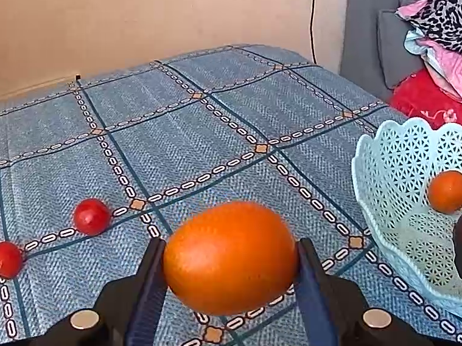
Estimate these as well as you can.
To make the orange fruit at (230,257) as far from the camera as the red tomato at (91,216), which way would the orange fruit at (230,257) need to move, toward the camera or away from the camera?

away from the camera

Is the red tomato at (91,216)'s center x pixel coordinate greater than the orange fruit at (230,257)'s?

no

If a robot cleared objects in order of distance from the camera, farthest first, would the red tomato at (91,216) be cleared before the orange fruit at (230,257)?

yes

Would a left-to-right scan of this photo reach the orange fruit at (230,257) before the red tomato at (91,216)?

no

